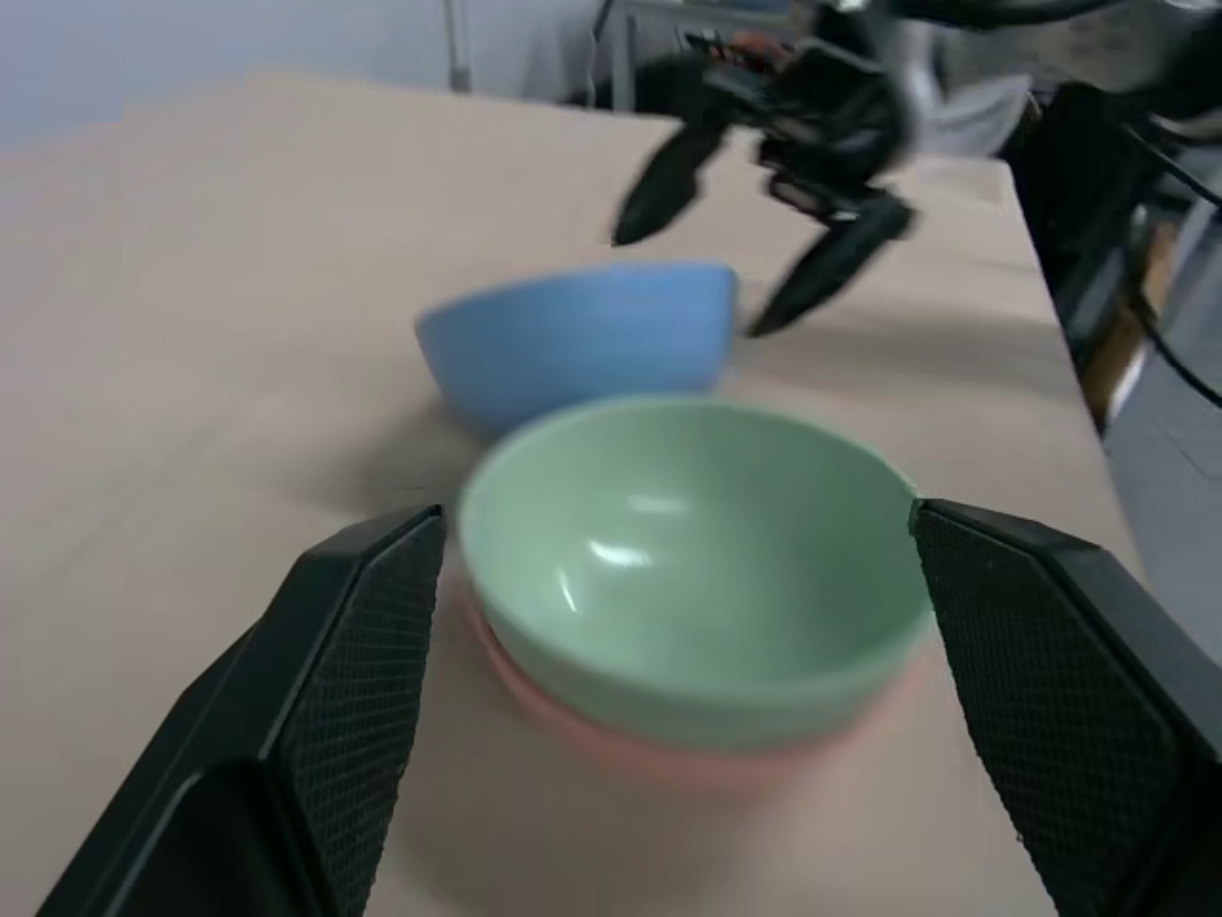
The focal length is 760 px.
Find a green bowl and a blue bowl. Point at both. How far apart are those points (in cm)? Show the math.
Green bowl: pixel (694, 564), depth ≈ 26.7 cm
Blue bowl: pixel (520, 352), depth ≈ 27.1 cm
Gap in the image plane ≈ 9.8 cm
Depth gap = 27.1 − 26.7 = 0.4 cm
Distance = √(gap in the image plane² + depth gap²) = √(9.8² + 0.4²) = 9.8 cm
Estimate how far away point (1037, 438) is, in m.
0.358
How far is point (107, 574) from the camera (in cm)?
26.9
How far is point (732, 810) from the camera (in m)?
0.207
